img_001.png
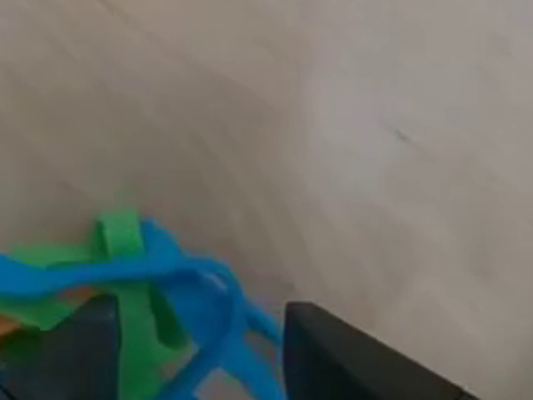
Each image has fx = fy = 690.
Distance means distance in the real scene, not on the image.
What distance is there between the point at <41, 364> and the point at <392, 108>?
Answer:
86 millimeters
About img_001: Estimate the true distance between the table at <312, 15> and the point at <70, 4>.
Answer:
43 millimeters
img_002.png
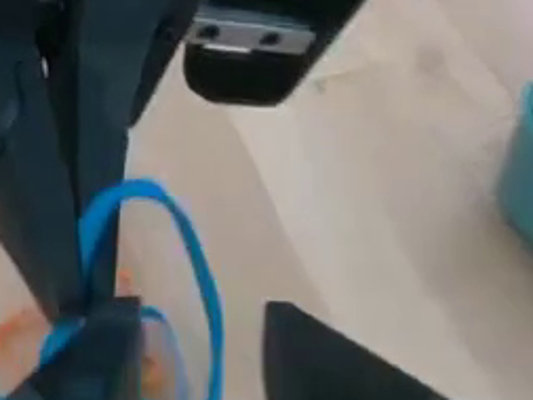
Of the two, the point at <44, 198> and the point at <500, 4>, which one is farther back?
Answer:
the point at <500, 4>
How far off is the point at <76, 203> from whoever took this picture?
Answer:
130 millimeters
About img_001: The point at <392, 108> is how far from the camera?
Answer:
135 millimeters
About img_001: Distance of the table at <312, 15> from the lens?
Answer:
125 millimeters
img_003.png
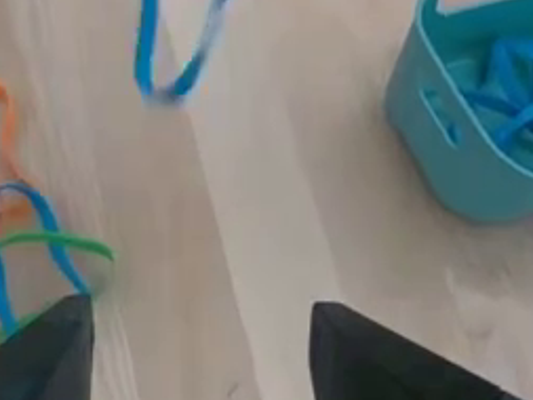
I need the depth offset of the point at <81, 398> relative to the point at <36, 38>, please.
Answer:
-230 millimeters
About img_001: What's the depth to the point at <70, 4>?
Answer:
109 millimeters
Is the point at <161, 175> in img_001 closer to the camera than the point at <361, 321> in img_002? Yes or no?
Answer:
yes
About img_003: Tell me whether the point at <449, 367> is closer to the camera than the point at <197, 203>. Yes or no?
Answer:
yes
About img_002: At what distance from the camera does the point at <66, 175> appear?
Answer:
129 millimeters
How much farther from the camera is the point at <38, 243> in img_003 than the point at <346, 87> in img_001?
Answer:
144 millimeters
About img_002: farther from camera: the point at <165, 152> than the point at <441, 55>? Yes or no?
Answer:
no
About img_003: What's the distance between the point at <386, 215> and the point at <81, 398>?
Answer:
245 millimeters
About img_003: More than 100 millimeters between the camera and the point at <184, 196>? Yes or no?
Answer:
yes
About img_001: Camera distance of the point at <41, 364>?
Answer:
74 millimeters
